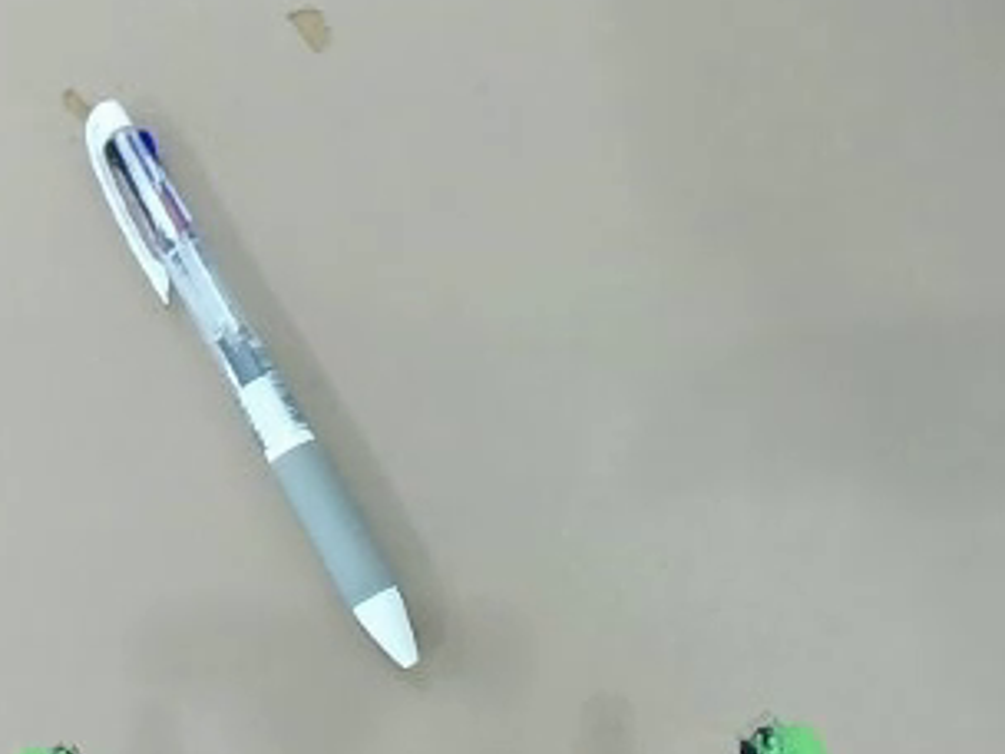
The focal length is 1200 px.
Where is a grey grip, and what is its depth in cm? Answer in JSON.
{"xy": [305, 474], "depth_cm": 24.6}
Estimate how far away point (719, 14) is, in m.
0.252
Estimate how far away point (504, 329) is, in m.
0.251
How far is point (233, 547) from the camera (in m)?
0.254
